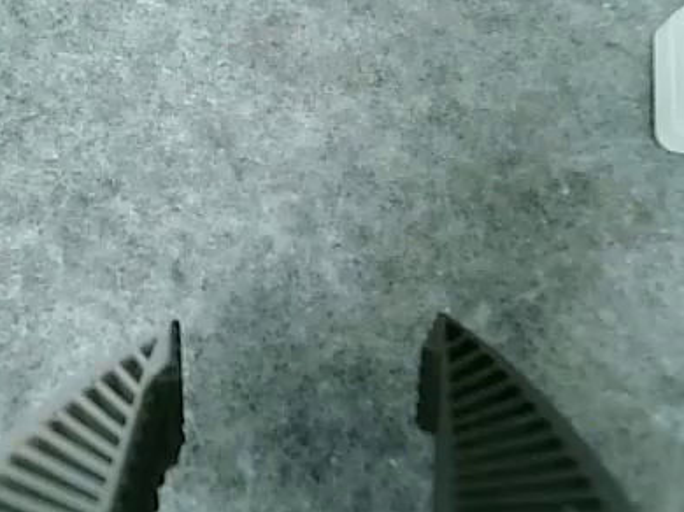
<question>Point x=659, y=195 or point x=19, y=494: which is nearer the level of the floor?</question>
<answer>The one that's lower is point x=659, y=195.</answer>
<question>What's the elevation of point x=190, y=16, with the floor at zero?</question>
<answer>Relative to the floor, the height of point x=190, y=16 is 0 millimeters.</answer>
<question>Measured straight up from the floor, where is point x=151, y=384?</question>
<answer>Measured up from the floor, point x=151, y=384 is at 44 millimeters.</answer>
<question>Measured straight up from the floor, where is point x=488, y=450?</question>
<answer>Relative to the floor, the height of point x=488, y=450 is 55 millimeters.</answer>
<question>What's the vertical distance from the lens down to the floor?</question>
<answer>The lens's height over the floor is 155 millimeters.</answer>
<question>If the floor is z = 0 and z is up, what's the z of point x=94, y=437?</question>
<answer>Relative to the floor, the height of point x=94, y=437 is 53 millimeters.</answer>
